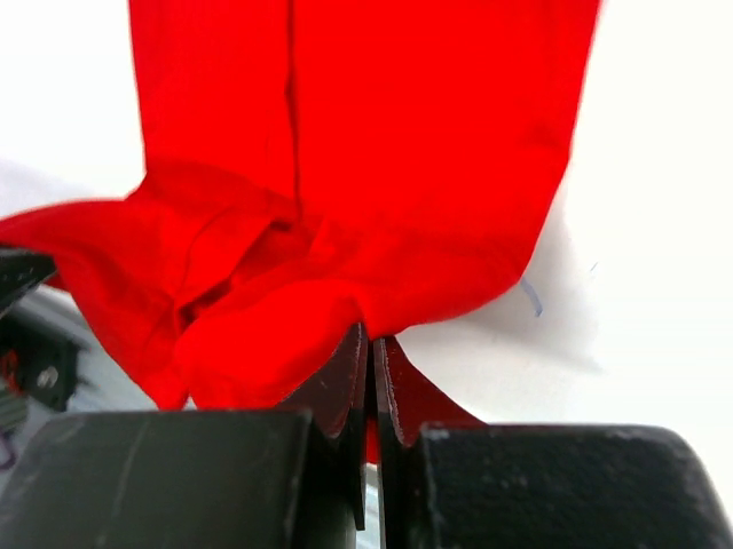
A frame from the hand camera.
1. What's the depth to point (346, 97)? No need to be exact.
226 millimeters.
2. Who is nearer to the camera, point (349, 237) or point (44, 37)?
Point (349, 237).
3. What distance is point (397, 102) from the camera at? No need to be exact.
217 millimeters.
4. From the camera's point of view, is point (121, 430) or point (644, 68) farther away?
Point (644, 68).
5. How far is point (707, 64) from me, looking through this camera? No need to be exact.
174 millimeters.
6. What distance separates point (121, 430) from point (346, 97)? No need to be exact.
219 millimeters.
